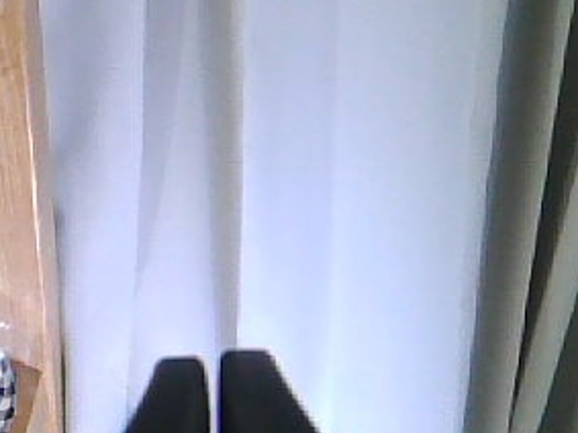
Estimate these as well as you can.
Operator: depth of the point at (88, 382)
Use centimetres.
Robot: 98.5
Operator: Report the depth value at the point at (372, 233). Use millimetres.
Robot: 952
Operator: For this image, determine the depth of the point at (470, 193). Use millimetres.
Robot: 933
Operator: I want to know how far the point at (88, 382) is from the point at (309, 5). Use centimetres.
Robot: 42.4
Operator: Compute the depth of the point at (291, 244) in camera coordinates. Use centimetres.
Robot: 92.8
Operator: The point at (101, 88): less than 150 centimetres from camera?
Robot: yes
